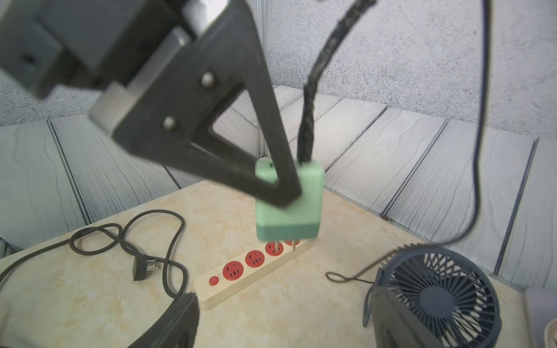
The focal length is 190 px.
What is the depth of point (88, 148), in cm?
46.0
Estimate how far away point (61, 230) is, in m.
0.460
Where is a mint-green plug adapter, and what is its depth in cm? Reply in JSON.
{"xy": [286, 211], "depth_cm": 11.2}
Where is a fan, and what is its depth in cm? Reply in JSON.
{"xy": [437, 300], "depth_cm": 25.0}
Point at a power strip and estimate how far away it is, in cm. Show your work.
Pixel: (250, 271)
Edge pixels: (244, 253), (259, 278)
Span in the image = √((259 − 244)² + (278 − 253)²) = 29 px
True span ≈ 5.2 cm
Distance from the camera = focal length × true span ÷ span in the image = 190 × 5.2 ÷ 29 = 34.1 cm
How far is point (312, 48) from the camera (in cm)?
56.5
